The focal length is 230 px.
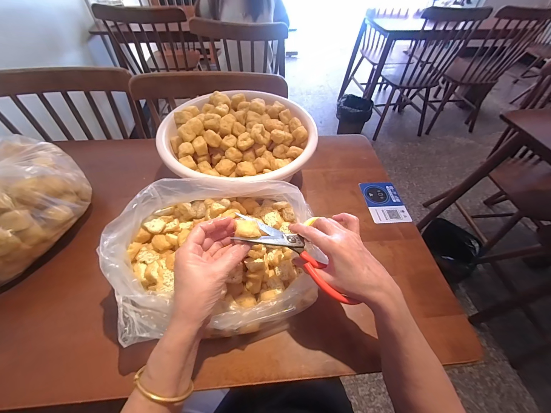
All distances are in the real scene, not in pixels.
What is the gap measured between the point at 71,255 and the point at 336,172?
0.62m

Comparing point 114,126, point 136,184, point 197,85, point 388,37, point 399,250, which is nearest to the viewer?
point 399,250

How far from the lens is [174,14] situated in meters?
1.20

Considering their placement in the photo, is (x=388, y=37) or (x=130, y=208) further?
(x=388, y=37)

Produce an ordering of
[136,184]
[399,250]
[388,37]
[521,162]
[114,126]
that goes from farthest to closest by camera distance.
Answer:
[388,37]
[521,162]
[114,126]
[136,184]
[399,250]

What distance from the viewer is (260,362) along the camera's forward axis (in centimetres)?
34.7

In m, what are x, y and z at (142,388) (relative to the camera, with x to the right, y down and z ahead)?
(-0.134, 0.183, 0.233)

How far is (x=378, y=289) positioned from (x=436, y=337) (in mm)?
200

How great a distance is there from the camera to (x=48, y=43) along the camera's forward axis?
3.465 ft

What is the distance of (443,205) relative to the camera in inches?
52.95

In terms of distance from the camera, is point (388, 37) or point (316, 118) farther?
point (316, 118)

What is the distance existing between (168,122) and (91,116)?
45.9 cm

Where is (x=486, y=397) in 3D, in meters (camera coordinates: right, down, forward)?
(0.839, 0.761, 0.923)

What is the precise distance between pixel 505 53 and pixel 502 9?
496 millimetres

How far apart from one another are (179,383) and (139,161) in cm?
58.2

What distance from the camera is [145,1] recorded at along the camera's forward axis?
5.965ft

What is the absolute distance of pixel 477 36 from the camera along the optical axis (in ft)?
5.75

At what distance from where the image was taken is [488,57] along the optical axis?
1.84 m

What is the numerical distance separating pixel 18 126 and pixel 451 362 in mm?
1230

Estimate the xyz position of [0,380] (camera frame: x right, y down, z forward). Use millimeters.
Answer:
(-387, 244, 326)

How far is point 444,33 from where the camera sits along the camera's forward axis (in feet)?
5.28

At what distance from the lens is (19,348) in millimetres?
353

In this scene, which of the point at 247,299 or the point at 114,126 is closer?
the point at 247,299
